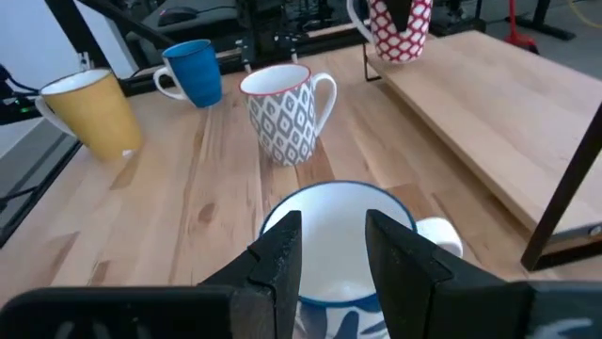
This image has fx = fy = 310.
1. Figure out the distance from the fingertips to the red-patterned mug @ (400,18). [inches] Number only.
14.2
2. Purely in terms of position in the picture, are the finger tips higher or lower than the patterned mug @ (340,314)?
Higher.
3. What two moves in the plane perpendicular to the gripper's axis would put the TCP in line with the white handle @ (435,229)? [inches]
right 2.4 / down 1.3
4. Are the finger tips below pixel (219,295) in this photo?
No.
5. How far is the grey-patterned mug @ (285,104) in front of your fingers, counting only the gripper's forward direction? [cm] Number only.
23.7
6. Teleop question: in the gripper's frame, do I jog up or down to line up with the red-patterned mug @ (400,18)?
up
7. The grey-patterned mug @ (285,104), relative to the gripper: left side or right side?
left
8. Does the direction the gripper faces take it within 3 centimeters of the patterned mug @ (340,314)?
No.
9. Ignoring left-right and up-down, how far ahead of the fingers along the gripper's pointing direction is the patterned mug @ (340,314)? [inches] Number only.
0.3
